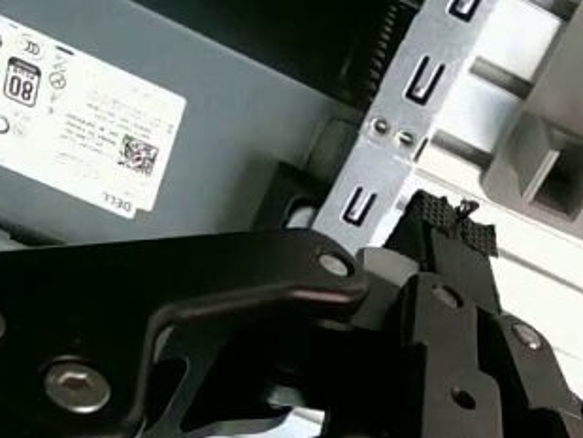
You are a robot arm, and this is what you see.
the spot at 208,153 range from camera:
0.22 meters
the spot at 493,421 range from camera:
0.09 meters
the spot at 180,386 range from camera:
0.10 meters
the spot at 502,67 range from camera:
0.35 meters
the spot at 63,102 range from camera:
0.22 meters
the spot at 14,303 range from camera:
0.08 meters
